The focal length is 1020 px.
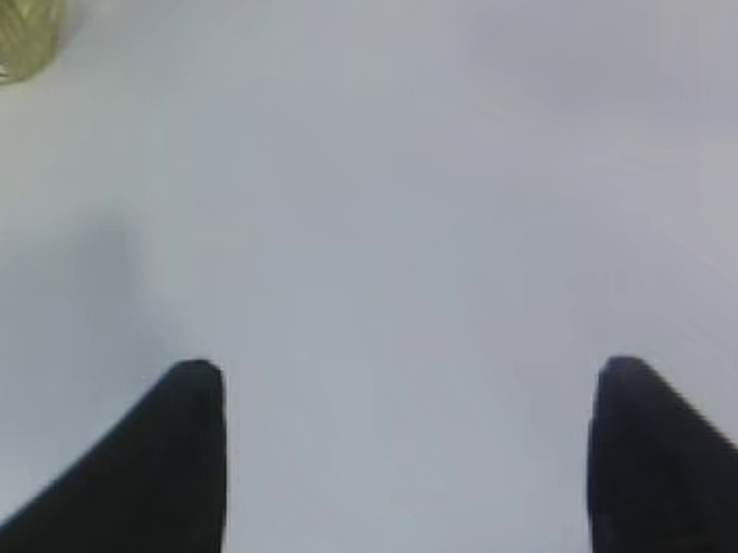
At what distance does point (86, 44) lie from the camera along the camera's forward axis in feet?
1.13

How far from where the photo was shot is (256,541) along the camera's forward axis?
0.33 meters

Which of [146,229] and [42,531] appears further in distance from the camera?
[146,229]

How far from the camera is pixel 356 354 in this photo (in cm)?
34.5

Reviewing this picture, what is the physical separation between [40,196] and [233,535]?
0.411 feet

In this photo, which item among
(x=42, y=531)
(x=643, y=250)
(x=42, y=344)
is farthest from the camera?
(x=643, y=250)

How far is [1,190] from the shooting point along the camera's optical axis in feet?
1.10

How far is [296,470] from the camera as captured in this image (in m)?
0.34

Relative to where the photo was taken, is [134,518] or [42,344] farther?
[42,344]

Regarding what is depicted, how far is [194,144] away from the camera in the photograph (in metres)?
0.35

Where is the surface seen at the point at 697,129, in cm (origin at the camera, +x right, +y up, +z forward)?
(12.0, 5.4, 36.9)

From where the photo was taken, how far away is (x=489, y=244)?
35.4 centimetres

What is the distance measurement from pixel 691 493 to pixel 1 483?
0.28 meters

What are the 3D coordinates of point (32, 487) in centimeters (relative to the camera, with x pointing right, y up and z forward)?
(-10.3, -6.4, 32.8)

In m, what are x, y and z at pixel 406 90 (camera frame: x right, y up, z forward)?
(0.013, 0.066, 0.357)

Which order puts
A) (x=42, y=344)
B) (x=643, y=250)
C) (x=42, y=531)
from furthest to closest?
1. (x=643, y=250)
2. (x=42, y=344)
3. (x=42, y=531)

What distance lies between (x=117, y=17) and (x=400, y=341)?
5.82 inches

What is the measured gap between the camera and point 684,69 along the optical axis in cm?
37.1

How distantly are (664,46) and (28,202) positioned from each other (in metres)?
0.23

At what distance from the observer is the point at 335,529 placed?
33.8cm

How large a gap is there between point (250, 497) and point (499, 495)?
81mm

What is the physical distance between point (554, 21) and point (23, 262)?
0.20m
